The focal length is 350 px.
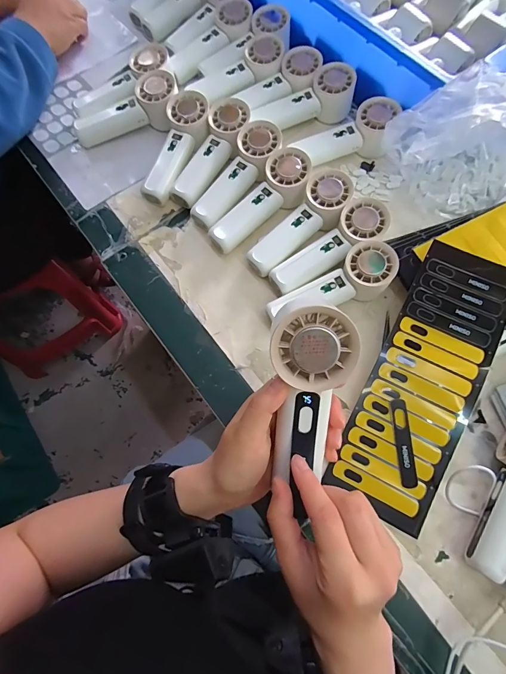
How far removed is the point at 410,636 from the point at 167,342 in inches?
15.25

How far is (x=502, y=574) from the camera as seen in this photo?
31.9 centimetres

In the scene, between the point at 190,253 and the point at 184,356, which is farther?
the point at 190,253

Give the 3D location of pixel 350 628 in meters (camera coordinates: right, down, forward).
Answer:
(0.058, 0.174, 0.210)

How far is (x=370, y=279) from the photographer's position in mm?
399

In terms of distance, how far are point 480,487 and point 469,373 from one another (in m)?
0.119

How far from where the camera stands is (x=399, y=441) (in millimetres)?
374

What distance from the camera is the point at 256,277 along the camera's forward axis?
0.448m

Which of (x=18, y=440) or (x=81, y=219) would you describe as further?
(x=18, y=440)

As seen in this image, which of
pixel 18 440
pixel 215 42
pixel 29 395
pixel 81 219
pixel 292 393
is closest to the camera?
pixel 292 393

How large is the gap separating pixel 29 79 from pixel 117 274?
33.7cm

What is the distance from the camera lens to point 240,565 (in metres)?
0.424

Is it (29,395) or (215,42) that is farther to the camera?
(29,395)

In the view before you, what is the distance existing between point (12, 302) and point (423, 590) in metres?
1.407

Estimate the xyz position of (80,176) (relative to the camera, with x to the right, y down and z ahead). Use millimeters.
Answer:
(-256, -238, 522)

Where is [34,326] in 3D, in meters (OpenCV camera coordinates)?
(-0.754, -0.036, 1.214)

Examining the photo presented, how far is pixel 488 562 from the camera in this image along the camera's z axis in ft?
1.067

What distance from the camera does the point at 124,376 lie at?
1.152 m

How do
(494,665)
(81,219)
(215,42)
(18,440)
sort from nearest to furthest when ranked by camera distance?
(494,665), (81,219), (215,42), (18,440)

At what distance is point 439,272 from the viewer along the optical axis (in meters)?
0.410

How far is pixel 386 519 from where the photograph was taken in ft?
1.189

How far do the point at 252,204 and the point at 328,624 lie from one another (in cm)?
42.1

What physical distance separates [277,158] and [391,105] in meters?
0.184
